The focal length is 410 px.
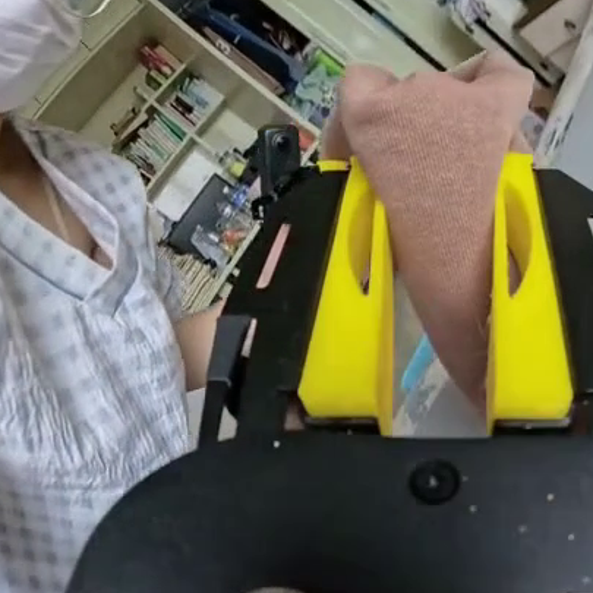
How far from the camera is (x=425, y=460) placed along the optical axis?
5.5 cm

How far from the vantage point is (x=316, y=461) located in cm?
5.9

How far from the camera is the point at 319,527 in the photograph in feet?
0.175

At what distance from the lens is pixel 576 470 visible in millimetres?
46

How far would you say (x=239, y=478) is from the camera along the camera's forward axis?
6.0 centimetres

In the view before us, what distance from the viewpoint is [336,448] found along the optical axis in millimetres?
59

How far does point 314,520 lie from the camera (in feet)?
0.178

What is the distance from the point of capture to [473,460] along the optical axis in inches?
2.06

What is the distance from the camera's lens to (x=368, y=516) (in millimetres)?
53
